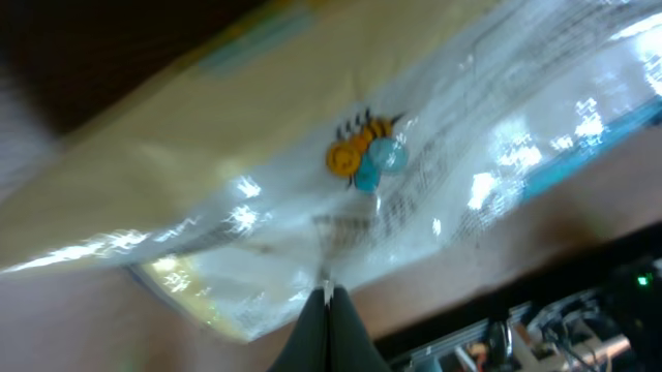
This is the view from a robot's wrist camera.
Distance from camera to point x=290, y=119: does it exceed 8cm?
Yes
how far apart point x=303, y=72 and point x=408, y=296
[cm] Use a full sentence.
The distance from point x=303, y=72 to point x=408, y=296 is 20.4cm.
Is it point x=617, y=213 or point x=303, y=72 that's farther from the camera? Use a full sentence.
Comparing point x=303, y=72 and point x=617, y=213, the more distant object is point x=617, y=213.
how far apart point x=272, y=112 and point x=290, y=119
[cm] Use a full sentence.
The distance from point x=272, y=112 to point x=290, y=119 is 0.6cm.
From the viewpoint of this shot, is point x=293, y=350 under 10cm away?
Yes
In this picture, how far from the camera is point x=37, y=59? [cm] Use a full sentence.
Along the camera's viewing axis, point x=37, y=59 is 7.8cm out.
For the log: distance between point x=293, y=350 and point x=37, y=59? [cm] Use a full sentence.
The vector from point x=293, y=350 to point x=37, y=59 has a length of 8.8cm.
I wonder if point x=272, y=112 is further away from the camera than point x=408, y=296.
No
